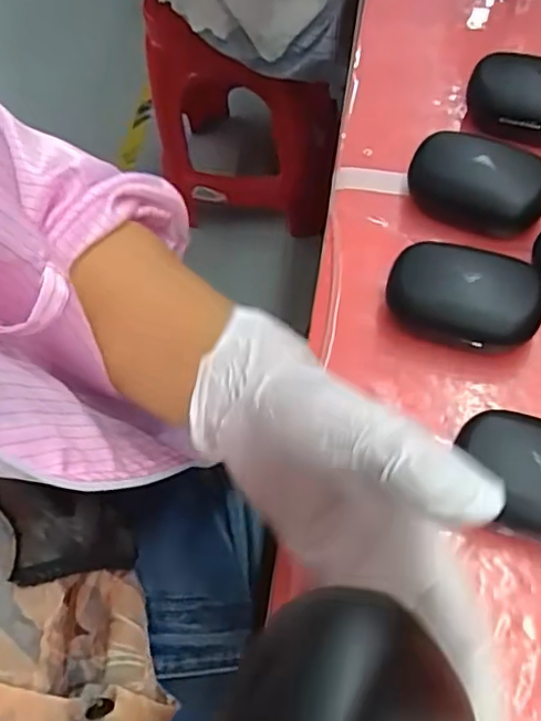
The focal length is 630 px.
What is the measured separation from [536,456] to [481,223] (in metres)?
0.170

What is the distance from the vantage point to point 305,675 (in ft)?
0.392

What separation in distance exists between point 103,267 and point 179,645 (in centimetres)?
20.2

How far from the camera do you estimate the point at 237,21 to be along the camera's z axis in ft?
3.146

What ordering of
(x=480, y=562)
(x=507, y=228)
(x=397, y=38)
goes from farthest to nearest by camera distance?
(x=397, y=38) > (x=507, y=228) > (x=480, y=562)

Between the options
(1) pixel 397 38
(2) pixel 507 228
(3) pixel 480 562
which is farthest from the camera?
(1) pixel 397 38

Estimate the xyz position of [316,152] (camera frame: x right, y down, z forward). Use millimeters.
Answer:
(123, -499, 1567)

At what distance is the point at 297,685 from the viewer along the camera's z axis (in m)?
0.119

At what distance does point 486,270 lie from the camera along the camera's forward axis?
0.336 m

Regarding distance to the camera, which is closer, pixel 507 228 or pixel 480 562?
pixel 480 562

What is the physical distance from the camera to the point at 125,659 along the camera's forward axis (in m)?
0.262

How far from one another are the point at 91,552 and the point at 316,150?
1456 mm

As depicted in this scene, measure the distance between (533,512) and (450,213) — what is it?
0.668 ft

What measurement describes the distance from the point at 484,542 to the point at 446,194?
0.701 ft

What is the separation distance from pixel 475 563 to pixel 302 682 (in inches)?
7.95

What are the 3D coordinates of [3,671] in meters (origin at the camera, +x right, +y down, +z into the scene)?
(-0.080, 0.096, 0.197)

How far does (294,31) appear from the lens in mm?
941

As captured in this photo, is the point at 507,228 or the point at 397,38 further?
the point at 397,38

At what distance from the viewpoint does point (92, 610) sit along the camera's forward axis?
247mm

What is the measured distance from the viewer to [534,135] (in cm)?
41.5

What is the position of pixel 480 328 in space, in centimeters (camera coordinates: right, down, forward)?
(11.6, -1.6, 33.4)

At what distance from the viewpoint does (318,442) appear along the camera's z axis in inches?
7.78
